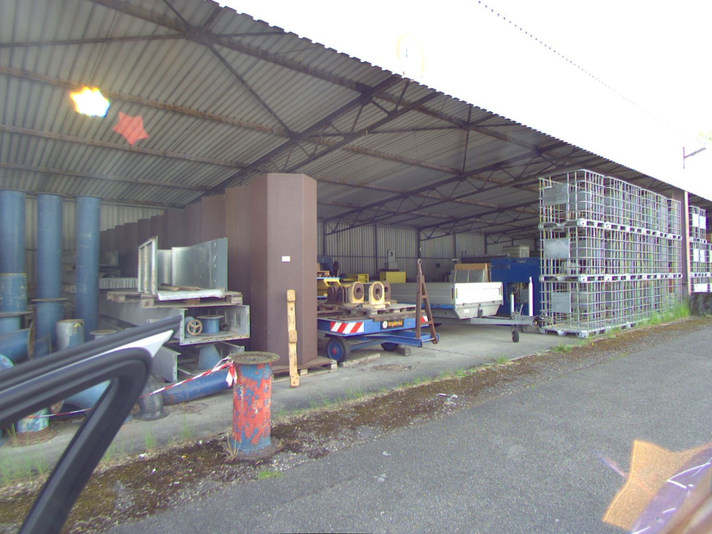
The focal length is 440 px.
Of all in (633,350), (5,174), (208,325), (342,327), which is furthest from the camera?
(5,174)

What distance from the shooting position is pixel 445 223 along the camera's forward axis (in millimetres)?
28484

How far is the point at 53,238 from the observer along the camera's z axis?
20.0 ft

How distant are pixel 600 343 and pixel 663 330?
319 centimetres

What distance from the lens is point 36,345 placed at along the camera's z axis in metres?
5.17

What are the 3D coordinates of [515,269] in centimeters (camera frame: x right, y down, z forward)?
(401, 4, 1151)

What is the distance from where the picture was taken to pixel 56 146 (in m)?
11.1

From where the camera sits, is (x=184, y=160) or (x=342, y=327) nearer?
(x=342, y=327)

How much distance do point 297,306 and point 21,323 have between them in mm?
3856

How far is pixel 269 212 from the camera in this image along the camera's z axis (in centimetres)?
587

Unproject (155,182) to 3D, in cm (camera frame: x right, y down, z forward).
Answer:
(-679, -276, 1454)

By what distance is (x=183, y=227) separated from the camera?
875cm

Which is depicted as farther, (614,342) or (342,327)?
(614,342)

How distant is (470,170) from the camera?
16.4 meters

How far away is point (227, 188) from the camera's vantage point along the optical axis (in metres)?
6.74

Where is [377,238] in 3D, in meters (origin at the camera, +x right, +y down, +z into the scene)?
(1.21, -1.60, 25.56)

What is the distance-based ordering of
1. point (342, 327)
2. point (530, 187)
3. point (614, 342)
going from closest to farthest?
point (342, 327), point (614, 342), point (530, 187)

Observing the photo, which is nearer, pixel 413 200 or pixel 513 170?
pixel 513 170

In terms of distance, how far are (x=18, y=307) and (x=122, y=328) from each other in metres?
1.75

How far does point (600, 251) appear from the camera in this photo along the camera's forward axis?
10.4 metres

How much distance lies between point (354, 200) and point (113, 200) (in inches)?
394

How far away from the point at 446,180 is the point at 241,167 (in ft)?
26.0

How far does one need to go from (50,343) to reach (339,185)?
12.8m
